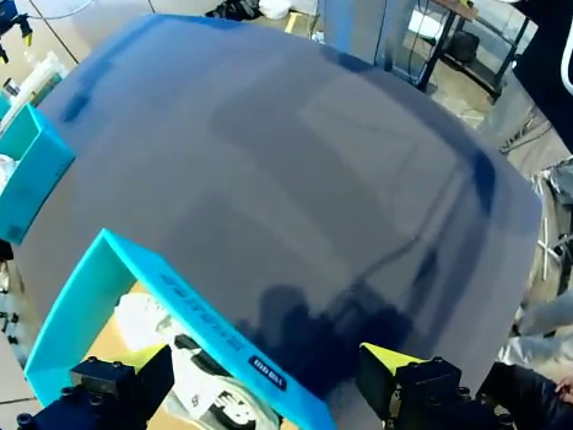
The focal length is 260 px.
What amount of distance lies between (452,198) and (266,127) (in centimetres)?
37.4

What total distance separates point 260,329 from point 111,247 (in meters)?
0.240

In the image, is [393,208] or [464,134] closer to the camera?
[393,208]

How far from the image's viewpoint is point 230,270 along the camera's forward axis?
0.380m

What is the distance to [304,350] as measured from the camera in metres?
0.333

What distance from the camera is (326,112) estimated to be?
1.607 ft

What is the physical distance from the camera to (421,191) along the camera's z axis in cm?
42.1

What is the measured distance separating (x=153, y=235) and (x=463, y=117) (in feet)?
6.701

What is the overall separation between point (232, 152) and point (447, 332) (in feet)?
1.586

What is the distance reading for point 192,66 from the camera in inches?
22.91

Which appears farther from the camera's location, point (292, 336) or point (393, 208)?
point (393, 208)

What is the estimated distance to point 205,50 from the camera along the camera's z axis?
0.610 meters

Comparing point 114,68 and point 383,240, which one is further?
point 114,68

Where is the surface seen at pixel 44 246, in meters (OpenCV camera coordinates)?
(-0.570, 0.050, 0.412)

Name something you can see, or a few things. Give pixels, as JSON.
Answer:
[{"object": "white lace-up sneaker", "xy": [198, 387]}]

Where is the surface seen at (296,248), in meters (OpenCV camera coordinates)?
(0.015, 0.051, 0.389)

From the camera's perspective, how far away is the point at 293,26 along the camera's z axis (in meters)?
1.925

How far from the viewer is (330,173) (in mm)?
435
